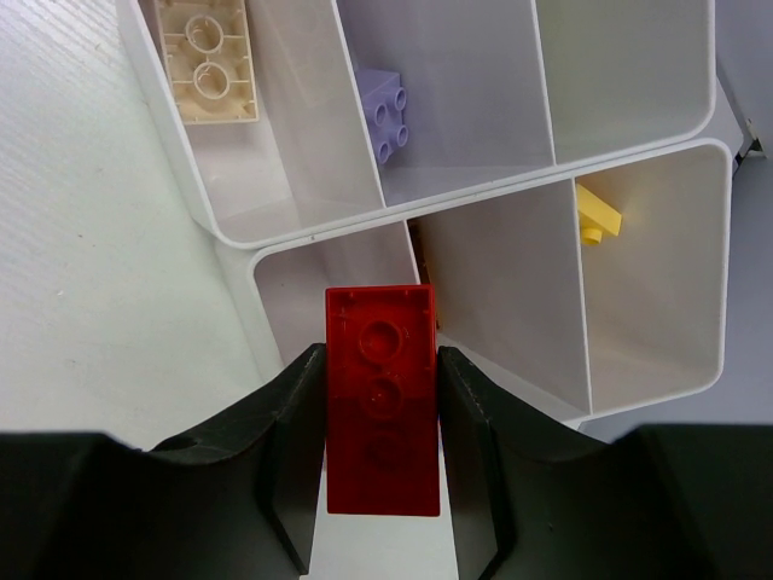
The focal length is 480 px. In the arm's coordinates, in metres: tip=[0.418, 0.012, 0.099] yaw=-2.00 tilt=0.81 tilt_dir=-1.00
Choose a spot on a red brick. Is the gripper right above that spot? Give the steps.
Red brick: pixel (383, 412)
Going straight down, the gripper lands at: (382, 354)
Gap right in the picture ~ -0.010 m
Gap up in the picture ~ -0.009 m
Picture right, in the arm's axes = (cos(yaw), sin(yaw)) = (cos(-2.00), sin(-2.00)) = (-0.416, -0.909)
Picture up, in the arm's axes = (-sin(yaw), cos(yaw)) = (0.909, -0.416)
Move = gap right * picture right + gap up * picture up = -0.010 * (-0.416, -0.909) + (-0.009) * (0.909, -0.416) = (-0.004, 0.013) m
Goal = tip + move = (0.418, 0.012) + (-0.004, 0.013) = (0.414, 0.025) m
Length of the move = sqrt((-0.004)**2 + 0.013**2) = 0.014 m
Lined up (within 0.02 m)? 0.014 < 0.02, so yes
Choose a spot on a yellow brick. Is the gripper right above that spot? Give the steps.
Yellow brick: pixel (598, 214)
Going straight down, the gripper lands at: (382, 354)
Gap right in the picture ~ 0.093 m
Gap up in the picture ~ 0.042 m
Picture right, in the arm's axes = (cos(yaw), sin(yaw)) = (cos(-2.00), sin(-2.00)) = (-0.416, -0.909)
Picture up, in the arm's axes = (-sin(yaw), cos(yaw)) = (0.909, -0.416)
Move = gap right * picture right + gap up * picture up = 0.093 * (-0.416, -0.909) + 0.042 * (0.909, -0.416) = (-0.001, -0.102) m
Goal = tip + move = (0.418, 0.012) + (-0.001, -0.102) = (0.417, -0.090) m
Length of the move = sqrt((-0.001)**2 + (-0.102)**2) = 0.102 m
Lined up (within 0.02 m)? 0.102 >= 0.02, so no
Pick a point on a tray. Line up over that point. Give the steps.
Tray: pixel (721, 278)
Going straight down, the gripper lands at: (382, 354)
Gap right in the picture ~ 0.113 m
Gap up in the picture ~ 0.020 m
Picture right, in the arm's axes = (cos(yaw), sin(yaw)) = (cos(-2.00), sin(-2.00)) = (-0.416, -0.909)
Picture up, in the arm's axes = (-sin(yaw), cos(yaw)) = (0.909, -0.416)
Move = gap right * picture right + gap up * picture up = 0.113 * (-0.416, -0.909) + 0.020 * (0.909, -0.416) = (-0.029, -0.111) m
Goal = tip + move = (0.418, 0.012) + (-0.029, -0.111) = (0.389, -0.099) m
Length of the move = sqrt((-0.029)**2 + (-0.111)**2) = 0.115 m
Lined up before the move (within 0.02 m)? 0.115 >= 0.02, so no
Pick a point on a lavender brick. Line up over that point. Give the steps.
Lavender brick: pixel (384, 111)
Going straight down, the gripper lands at: (382, 354)
Gap right in the picture ~ 0.027 m
Gap up in the picture ~ 0.081 m
Picture right, in the arm's axes = (cos(yaw), sin(yaw)) = (cos(-2.00), sin(-2.00)) = (-0.416, -0.909)
Picture up, in the arm's axes = (-sin(yaw), cos(yaw)) = (0.909, -0.416)
Move = gap right * picture right + gap up * picture up = 0.027 * (-0.416, -0.909) + 0.081 * (0.909, -0.416) = (0.062, -0.058) m
Goal = tip + move = (0.418, 0.012) + (0.062, -0.058) = (0.480, -0.046) m
Length of the move = sqrt(0.062**2 + (-0.058)**2) = 0.085 m
Lined up before the move (within 0.02 m)? 0.085 >= 0.02, so no
